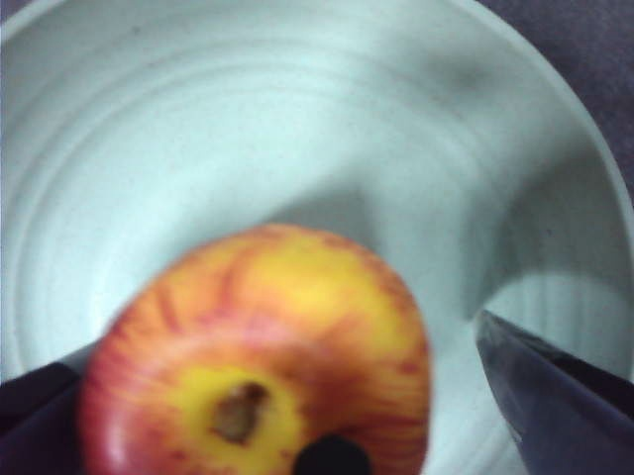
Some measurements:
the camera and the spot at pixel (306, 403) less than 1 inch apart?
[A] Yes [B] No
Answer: [B] No
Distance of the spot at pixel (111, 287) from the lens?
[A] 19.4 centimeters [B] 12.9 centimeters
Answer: [B] 12.9 centimeters
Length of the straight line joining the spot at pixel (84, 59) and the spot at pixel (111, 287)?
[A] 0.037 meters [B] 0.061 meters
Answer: [B] 0.061 meters
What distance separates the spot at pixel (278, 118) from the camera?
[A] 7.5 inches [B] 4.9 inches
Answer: [B] 4.9 inches
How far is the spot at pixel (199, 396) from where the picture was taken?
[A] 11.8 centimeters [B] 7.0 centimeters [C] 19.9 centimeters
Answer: [B] 7.0 centimeters
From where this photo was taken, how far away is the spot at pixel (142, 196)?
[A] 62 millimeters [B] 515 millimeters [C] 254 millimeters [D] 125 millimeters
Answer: [D] 125 millimeters
